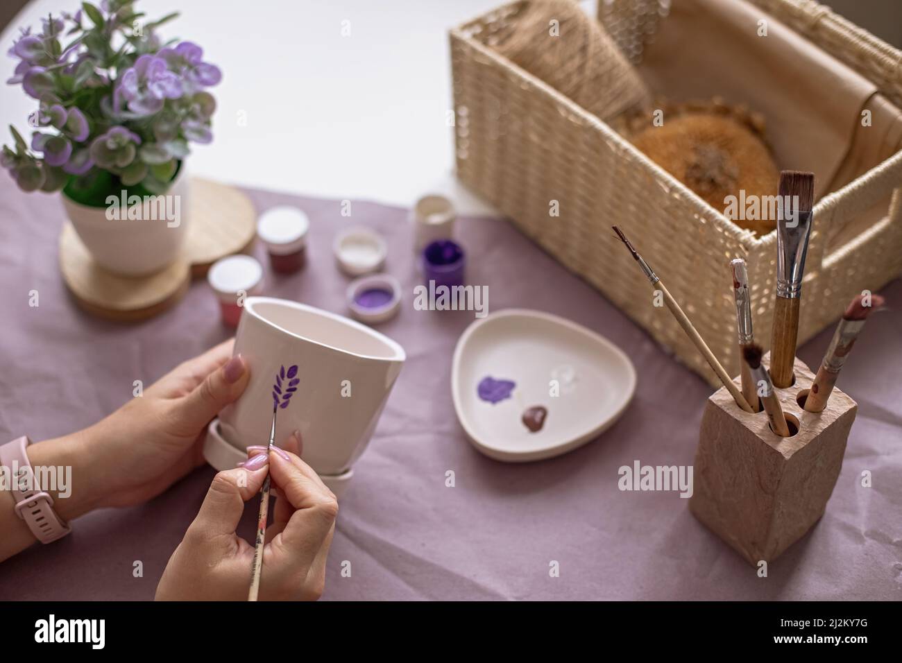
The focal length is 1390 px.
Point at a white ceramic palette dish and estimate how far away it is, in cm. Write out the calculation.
Position in the image: (534, 386)
Endpoints: (451, 383), (635, 384)
Size in the image = √((635 − 451)² + (384 − 383)²) = 184 px
Actual size ≈ 13.6 cm
Depth = focal length × actual size ÷ size in the image = 1390 × 13.6 ÷ 184 = 102.7 cm
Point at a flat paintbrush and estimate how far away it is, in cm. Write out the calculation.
Position in the image: (790, 270)
Endpoints: (781, 387), (799, 173)
Size in the image = √((799 − 781)² + (387 − 173)²) = 215 px
Actual size ≈ 12.6 cm
Depth = focal length × actual size ÷ size in the image = 1390 × 12.6 ÷ 215 = 81.5 cm
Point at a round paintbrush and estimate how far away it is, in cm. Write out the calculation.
Position in the image: (278, 403)
Endpoints: (251, 600), (288, 367)
Size in the image = √((288 − 251)² + (600 − 367)²) = 236 px
Actual size ≈ 14.7 cm
Depth = focal length × actual size ÷ size in the image = 1390 × 14.7 ÷ 236 = 86.6 cm
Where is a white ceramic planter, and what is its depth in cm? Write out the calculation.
Position in the image: (321, 385)
Endpoints: (204, 453), (382, 335)
Size in the image = √((382 − 204)² + (453 − 335)²) = 214 px
Actual size ≈ 13.6 cm
Depth = focal length × actual size ÷ size in the image = 1390 × 13.6 ÷ 214 = 88.3 cm
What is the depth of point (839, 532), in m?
0.917
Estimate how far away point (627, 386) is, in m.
1.004
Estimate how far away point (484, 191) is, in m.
1.185
